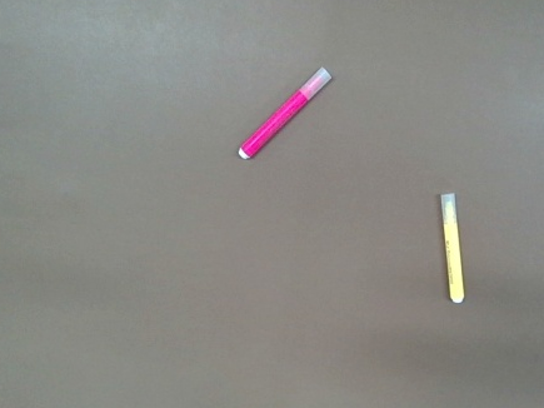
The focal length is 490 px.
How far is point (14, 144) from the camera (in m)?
0.562
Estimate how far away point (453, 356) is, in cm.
61.2
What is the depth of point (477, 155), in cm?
55.5
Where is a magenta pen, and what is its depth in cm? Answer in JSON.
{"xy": [320, 79], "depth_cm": 53.5}
